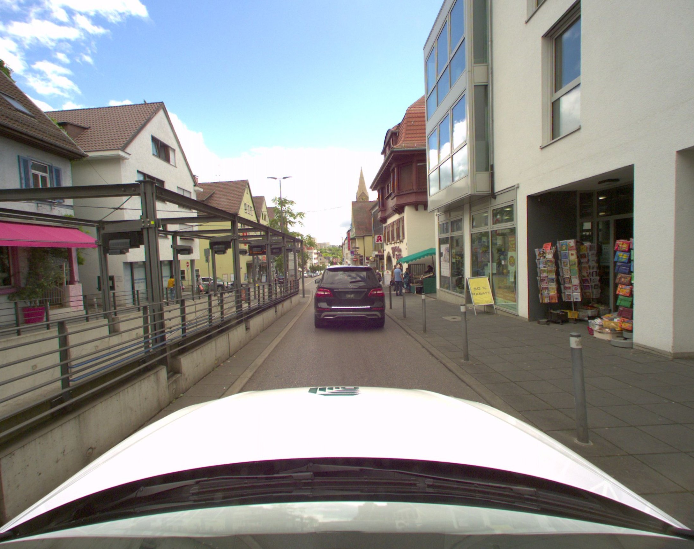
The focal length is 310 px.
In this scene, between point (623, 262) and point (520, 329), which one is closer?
point (623, 262)

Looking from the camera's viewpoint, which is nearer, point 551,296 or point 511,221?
point 551,296

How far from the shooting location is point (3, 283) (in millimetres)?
10843

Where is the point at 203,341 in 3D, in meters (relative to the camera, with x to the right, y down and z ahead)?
(-2.20, 1.01, 4.62)

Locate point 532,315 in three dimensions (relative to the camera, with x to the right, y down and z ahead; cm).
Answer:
(462, 101, 806)

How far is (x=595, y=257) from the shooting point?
7652 mm

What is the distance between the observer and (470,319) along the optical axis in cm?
879

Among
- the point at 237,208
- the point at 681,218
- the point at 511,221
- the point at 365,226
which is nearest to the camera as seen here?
the point at 681,218

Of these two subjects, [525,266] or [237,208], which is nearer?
[525,266]

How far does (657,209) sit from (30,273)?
1791 centimetres

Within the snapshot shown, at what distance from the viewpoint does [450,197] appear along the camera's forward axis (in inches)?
430

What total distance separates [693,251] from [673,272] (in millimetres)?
397

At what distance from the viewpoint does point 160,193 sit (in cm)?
370

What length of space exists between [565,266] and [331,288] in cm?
556

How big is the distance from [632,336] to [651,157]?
9.09 ft

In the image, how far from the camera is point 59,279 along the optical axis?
13.4 meters

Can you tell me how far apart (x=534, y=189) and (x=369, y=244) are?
48.9m

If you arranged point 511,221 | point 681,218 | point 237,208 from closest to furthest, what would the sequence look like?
point 681,218
point 511,221
point 237,208

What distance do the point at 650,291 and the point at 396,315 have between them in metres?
6.27

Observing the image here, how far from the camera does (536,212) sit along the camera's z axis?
7.85m

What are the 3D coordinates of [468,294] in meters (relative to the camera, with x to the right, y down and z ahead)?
(3.83, 0.60, 10.05)

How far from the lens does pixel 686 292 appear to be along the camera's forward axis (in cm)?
477

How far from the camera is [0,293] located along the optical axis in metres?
10.2
